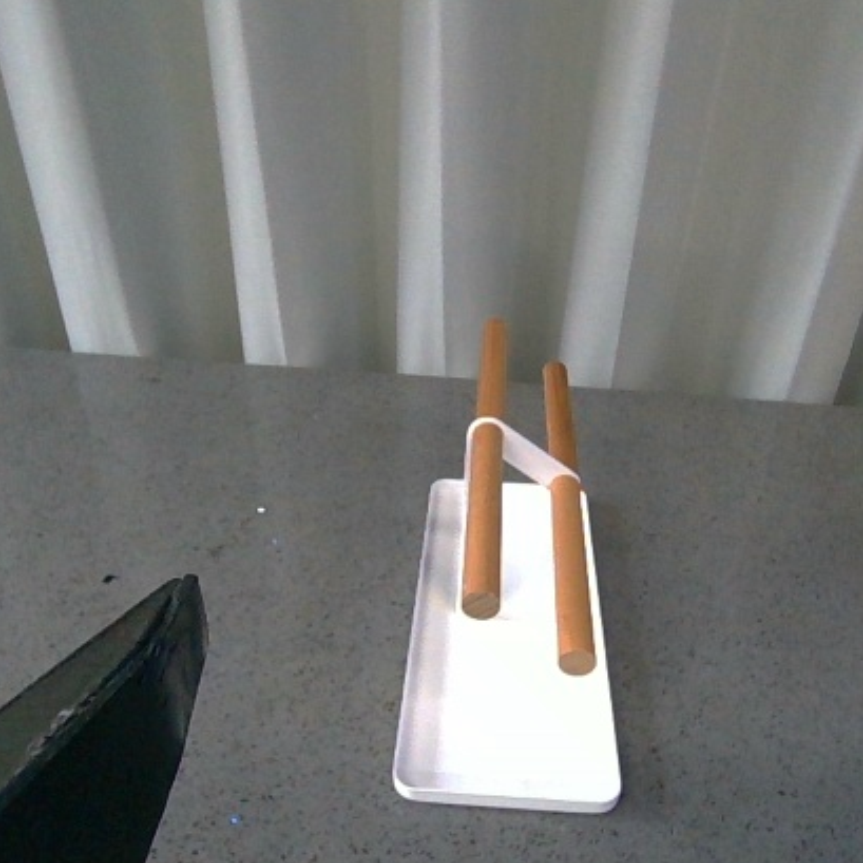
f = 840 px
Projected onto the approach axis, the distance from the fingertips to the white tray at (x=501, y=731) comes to 21.0cm.
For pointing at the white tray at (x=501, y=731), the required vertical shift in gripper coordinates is down.
